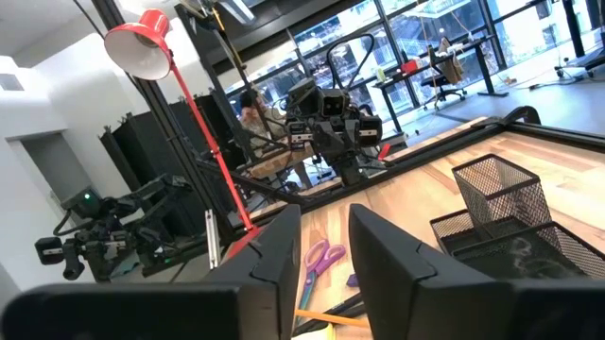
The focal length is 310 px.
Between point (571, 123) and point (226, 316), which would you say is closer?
point (226, 316)

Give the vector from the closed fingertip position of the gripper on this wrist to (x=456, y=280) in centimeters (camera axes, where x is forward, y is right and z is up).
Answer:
(-5.2, 1.8, -0.2)

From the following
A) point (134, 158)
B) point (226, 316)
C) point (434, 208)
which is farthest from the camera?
point (134, 158)

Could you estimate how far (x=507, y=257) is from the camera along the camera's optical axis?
1.094 feet

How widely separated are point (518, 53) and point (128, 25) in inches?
169.70

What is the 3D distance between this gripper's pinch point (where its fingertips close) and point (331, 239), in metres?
0.495

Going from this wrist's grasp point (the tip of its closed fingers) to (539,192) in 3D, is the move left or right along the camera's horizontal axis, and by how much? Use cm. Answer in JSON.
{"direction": "right", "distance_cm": 22.5}

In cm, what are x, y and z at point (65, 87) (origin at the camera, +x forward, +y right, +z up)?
(341.3, -265.0, 92.0)

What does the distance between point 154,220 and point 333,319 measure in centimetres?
62.6

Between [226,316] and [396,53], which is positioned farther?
[396,53]

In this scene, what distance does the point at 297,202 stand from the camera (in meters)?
0.805

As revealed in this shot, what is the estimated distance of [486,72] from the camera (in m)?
3.648

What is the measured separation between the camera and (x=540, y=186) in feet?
0.988

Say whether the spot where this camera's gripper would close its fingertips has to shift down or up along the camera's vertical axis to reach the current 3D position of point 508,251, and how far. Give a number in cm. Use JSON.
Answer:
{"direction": "down", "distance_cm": 7.2}

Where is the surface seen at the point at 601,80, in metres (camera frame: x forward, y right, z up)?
(2.838, 2.798, 0.824)

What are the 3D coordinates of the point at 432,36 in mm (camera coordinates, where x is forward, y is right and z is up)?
(3539, 1520, 1543)

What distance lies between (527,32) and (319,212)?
4149mm

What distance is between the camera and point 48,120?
3.405 meters

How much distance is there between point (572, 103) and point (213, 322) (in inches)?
142.41

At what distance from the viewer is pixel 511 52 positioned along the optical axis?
3584mm

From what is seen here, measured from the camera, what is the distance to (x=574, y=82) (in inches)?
122.38

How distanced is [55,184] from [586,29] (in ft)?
19.759

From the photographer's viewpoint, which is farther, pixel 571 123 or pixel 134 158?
pixel 134 158

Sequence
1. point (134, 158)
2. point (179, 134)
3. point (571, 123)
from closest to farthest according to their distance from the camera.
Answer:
point (179, 134)
point (571, 123)
point (134, 158)

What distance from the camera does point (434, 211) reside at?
1.699ft

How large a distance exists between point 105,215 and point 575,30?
4.629m

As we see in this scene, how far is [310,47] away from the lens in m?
3.488
